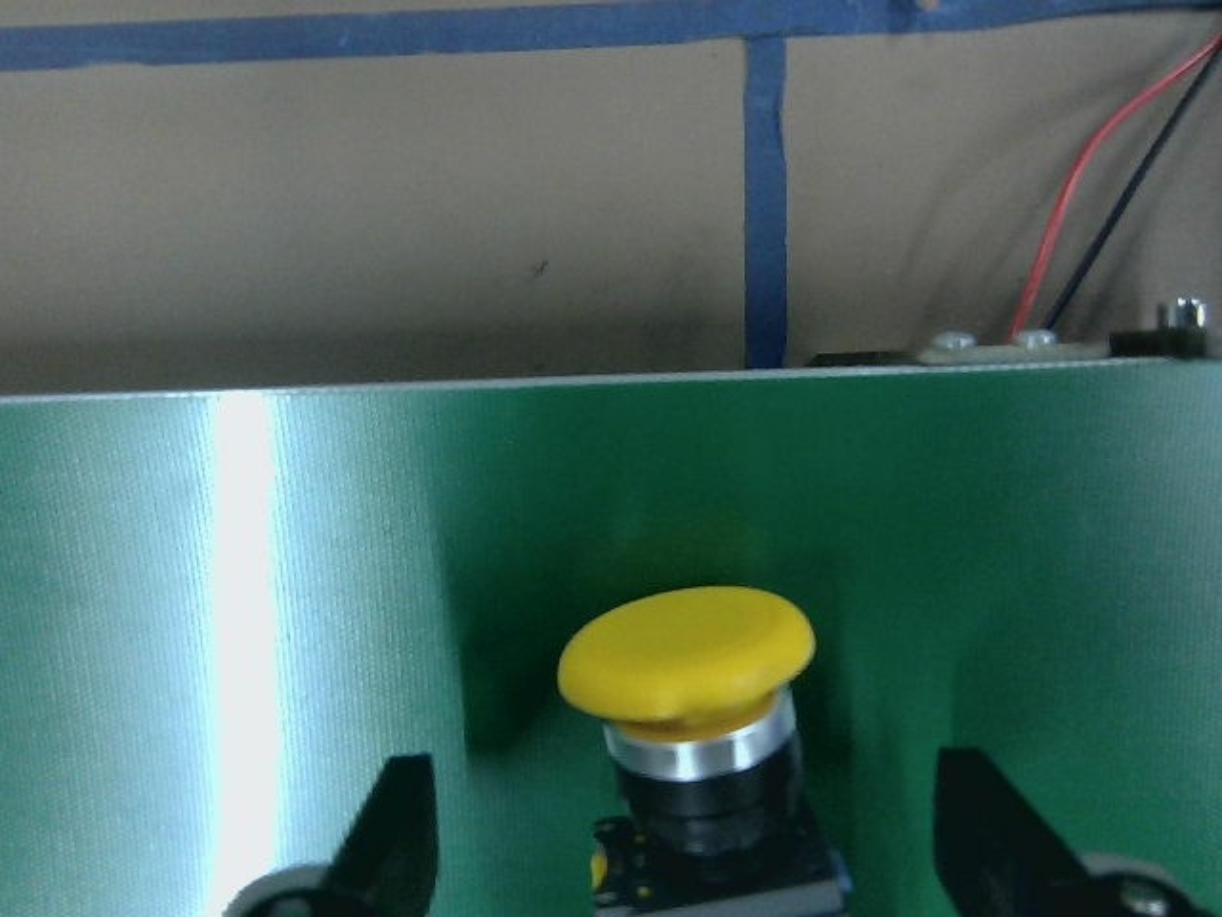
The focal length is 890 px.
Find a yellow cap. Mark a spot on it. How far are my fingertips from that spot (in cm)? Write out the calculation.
Where the fingertips would meet: pixel (680, 778), depth ≈ 16.0 cm
Yellow cap: pixel (690, 663), depth ≈ 13.3 cm
Forward = object depth - fingertip depth = 13.3 - 16.0 = -2.7 cm
Right of the fingertips ≈ 0.0 cm
Down from the fingertips ≈ -2.7 cm
Distance = sqrt(forward^2 + right^2 + down^2) = sqrt((-2.7)^2 + 0.0^2 + (-2.7)^2) = 3.8 cm
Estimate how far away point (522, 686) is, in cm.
16.0
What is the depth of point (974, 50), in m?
0.21
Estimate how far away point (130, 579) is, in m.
0.16
